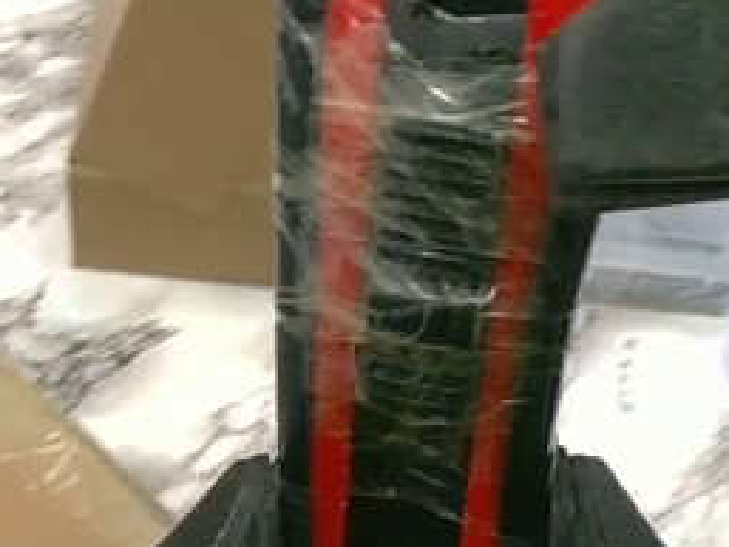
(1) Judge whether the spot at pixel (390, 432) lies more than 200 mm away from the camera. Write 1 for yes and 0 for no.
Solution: 0
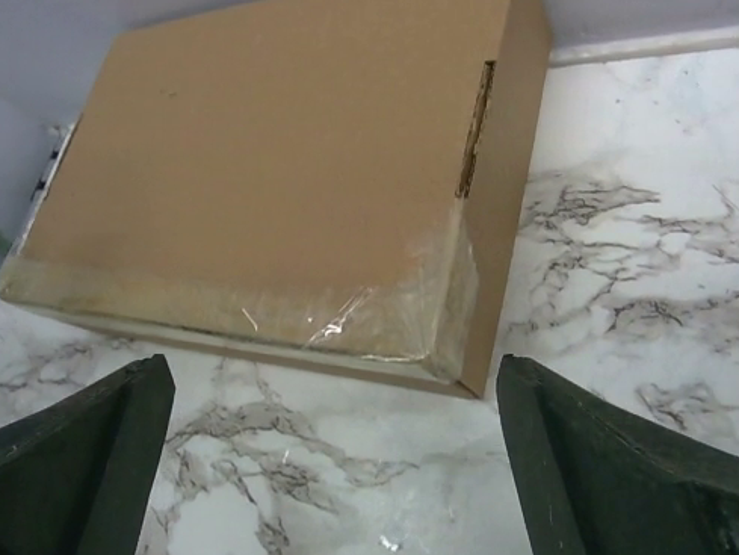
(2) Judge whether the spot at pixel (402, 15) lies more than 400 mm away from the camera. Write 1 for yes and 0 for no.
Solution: 0
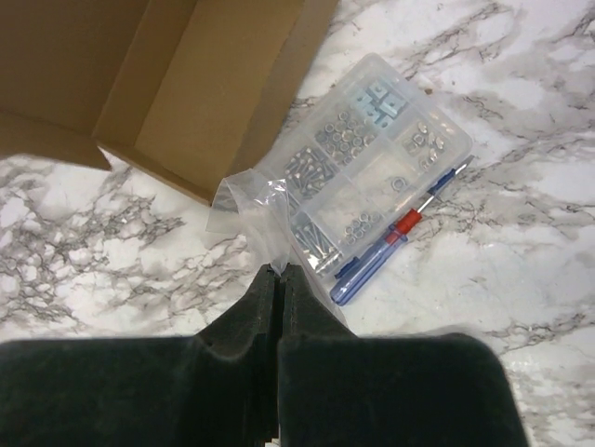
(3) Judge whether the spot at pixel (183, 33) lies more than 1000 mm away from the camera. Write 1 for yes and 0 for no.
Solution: 0
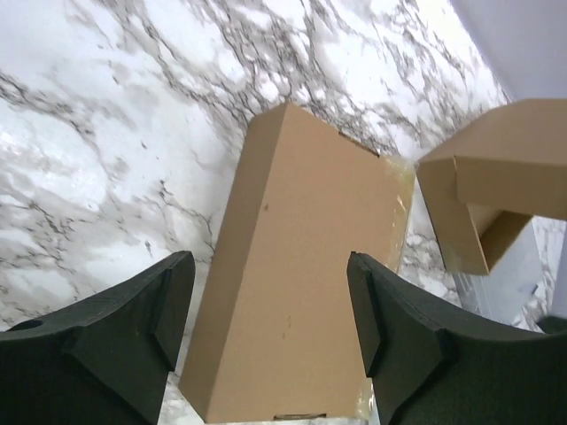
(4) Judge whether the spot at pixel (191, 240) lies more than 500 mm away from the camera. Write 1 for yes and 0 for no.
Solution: 0
